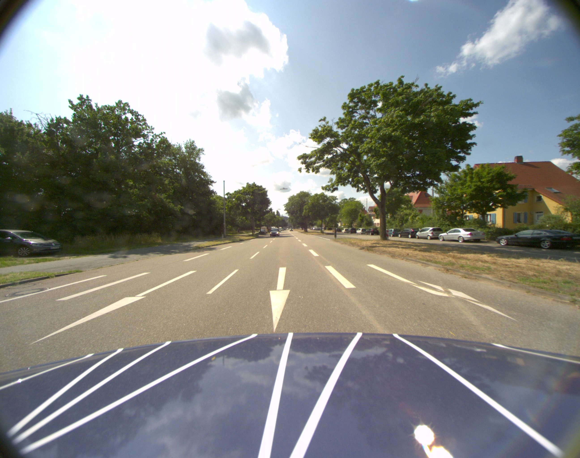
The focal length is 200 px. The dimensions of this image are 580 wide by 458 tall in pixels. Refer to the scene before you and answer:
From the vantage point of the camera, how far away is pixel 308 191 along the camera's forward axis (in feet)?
202

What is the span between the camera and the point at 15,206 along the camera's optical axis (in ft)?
54.1

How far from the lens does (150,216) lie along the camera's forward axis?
89.6 ft

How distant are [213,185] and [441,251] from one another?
132 ft

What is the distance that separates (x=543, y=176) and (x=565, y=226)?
2097 centimetres

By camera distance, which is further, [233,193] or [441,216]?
[233,193]

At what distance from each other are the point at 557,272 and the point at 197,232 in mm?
39513

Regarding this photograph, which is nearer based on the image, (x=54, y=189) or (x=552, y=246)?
(x=552, y=246)

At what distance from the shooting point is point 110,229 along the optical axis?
2001 centimetres

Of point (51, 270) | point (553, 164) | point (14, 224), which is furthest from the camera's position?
point (553, 164)

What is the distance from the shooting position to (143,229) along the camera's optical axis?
27.3 metres

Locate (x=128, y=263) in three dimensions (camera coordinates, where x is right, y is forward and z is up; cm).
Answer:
(-900, 1128, -181)

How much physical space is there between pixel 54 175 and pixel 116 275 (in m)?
16.2

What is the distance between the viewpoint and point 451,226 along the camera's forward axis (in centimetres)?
2574

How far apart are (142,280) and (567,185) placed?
46836 mm

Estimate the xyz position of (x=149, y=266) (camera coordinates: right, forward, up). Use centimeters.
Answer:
(-700, 1008, -176)

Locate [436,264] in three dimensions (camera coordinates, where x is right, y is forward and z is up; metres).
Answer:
(5.25, 7.35, -1.22)

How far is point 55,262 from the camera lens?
11.2 meters

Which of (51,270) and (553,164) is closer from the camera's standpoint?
(51,270)

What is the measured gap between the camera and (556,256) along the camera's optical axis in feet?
34.6

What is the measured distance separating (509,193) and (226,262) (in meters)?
26.8

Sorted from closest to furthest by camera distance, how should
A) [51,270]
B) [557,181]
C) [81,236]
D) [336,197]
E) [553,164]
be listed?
[51,270]
[81,236]
[557,181]
[553,164]
[336,197]

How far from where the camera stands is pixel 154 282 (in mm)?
6873
